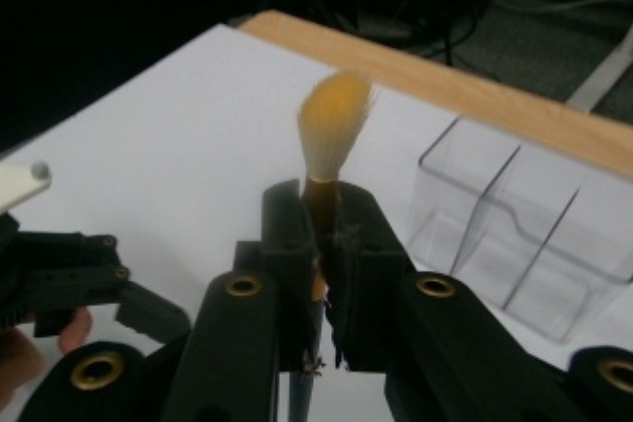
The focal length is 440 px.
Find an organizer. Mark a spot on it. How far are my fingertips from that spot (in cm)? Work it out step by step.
Where the fingertips would meet: pixel (305, 224), depth ≈ 11.2 cm
Organizer: pixel (541, 254), depth ≈ 25.1 cm
Forward = object depth − fingertip depth = 25.1 − 11.2 = 13.9 cm
Right of the fingertips ≈ 14.8 cm
Down from the fingertips ≈ 2.6 cm
Total distance = √(forward² + right² + down²) = √(13.9² + 14.8² + 2.6²) = 20.5 cm
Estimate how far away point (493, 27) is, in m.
1.649
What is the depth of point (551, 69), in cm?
145.4
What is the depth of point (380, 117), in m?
0.462
